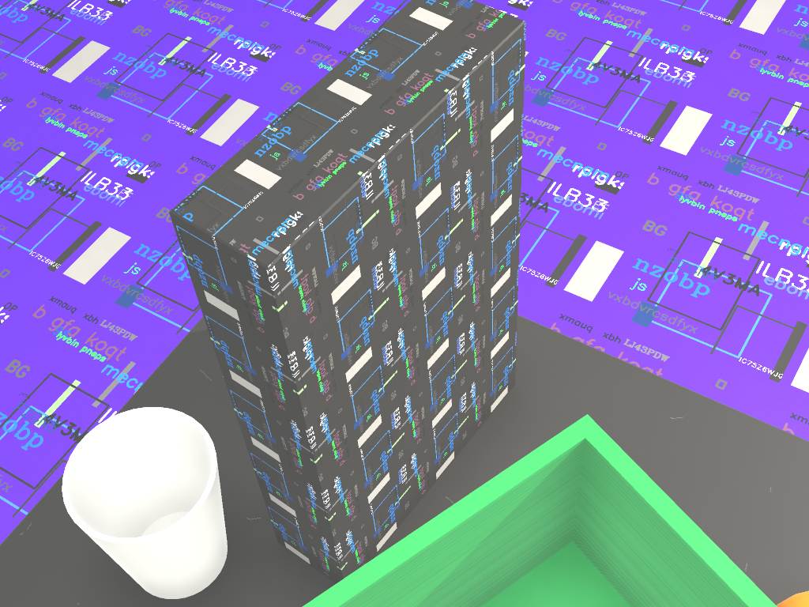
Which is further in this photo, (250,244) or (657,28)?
(657,28)

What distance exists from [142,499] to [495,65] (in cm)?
34.2

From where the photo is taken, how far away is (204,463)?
63.8cm

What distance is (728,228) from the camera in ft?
6.484

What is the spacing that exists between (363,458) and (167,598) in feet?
0.548

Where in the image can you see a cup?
(148, 495)

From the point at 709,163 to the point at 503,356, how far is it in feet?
4.930

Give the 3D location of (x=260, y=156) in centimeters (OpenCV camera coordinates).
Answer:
(-6.0, -6.1, 46.3)

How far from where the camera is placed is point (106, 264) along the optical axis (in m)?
2.014

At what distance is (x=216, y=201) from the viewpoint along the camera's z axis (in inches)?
17.67

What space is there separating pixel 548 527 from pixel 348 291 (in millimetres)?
217

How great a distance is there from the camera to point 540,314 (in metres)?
1.884

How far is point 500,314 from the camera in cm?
65.4

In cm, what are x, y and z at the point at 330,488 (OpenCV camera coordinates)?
(-3.7, 9.3, 56.8)

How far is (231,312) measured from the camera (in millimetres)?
478

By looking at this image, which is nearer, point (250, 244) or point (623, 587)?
point (250, 244)

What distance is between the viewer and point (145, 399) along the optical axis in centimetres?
75.0

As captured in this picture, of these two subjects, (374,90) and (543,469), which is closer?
(374,90)
